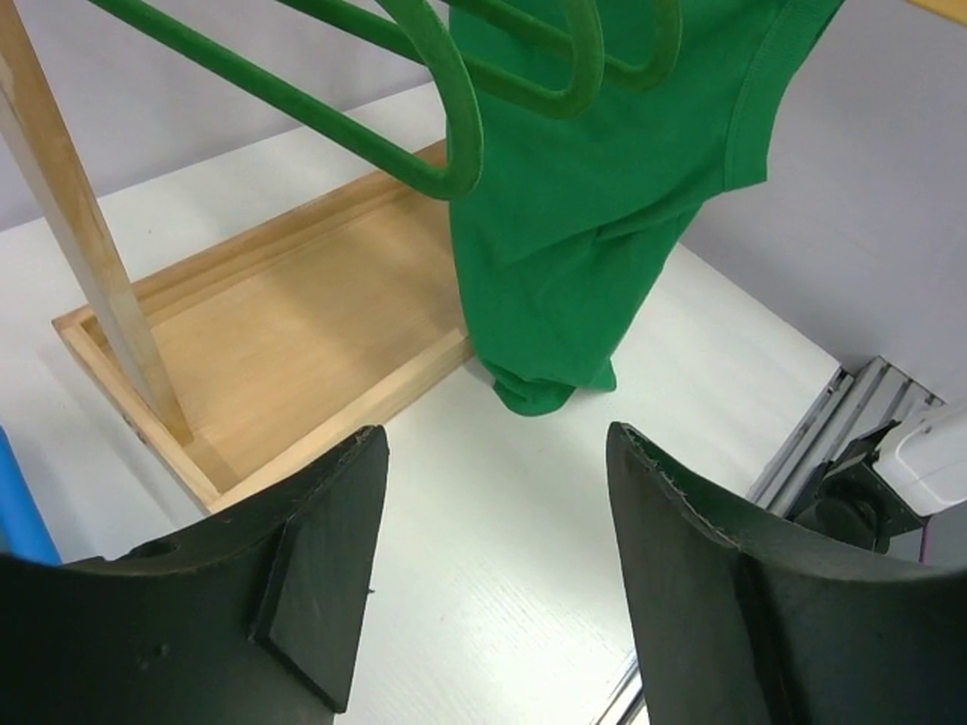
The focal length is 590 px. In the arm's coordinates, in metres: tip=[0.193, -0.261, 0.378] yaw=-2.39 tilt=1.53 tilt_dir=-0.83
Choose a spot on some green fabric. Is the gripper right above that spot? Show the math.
Green fabric: at (576, 215)
Where the gripper would land: (401, 687)
Error right in the picture: about 0.082 m
Error up in the picture: about 0.267 m
Picture right, in the arm's axes = (cos(yaw), sin(yaw)) = (cos(-2.39), sin(-2.39)) = (-0.731, -0.683)
Picture up, in the arm's axes = (-sin(yaw), cos(yaw)) = (0.683, -0.731)
Move = error right * picture right + error up * picture up = 0.082 * (-0.731, -0.683) + 0.267 * (0.683, -0.731) = (0.122, -0.251) m
New position = tip + move = (0.193, -0.261) + (0.122, -0.251) = (0.315, -0.512) m
Length of the move = sqrt(0.122^2 + (-0.251)^2) = 0.279 m
Lined up (within 0.02 m)? 0.279 >= 0.02, so no
